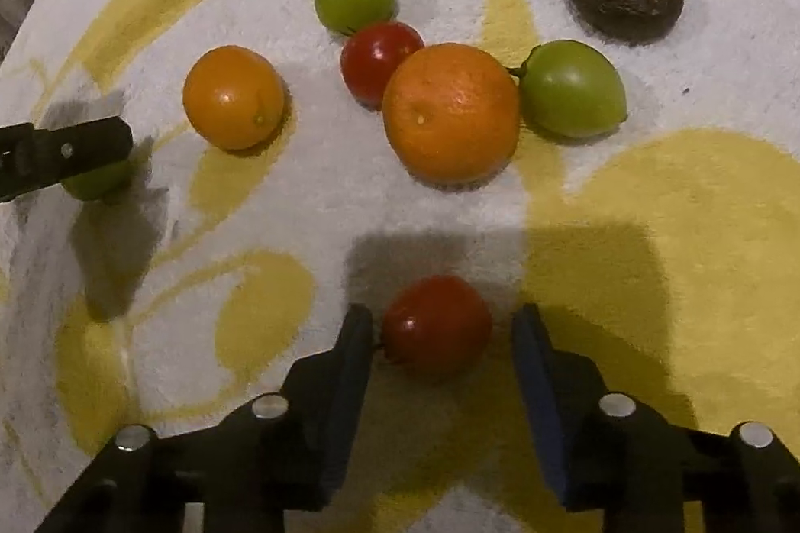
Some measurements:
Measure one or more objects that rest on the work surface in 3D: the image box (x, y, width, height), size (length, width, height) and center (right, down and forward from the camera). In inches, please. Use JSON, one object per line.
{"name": "red tomato", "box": [382, 275, 110, 106], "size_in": [1.0, 0.9, 0.8], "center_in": [0.4, 0.7, 4.8]}
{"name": "orange fruit", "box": [382, 43, 138, 143], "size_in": [1.4, 1.3, 1.2], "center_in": [0.6, -1.5, 4.9]}
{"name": "green tomato", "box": [520, 40, 107, 99], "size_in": [1.1, 1.0, 0.8], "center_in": [1.9, -1.8, 4.7]}
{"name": "orange fruit", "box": [182, 45, 105, 106], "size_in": [1.4, 1.3, 1.1], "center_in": [-2.3, -2.2, 6.1]}

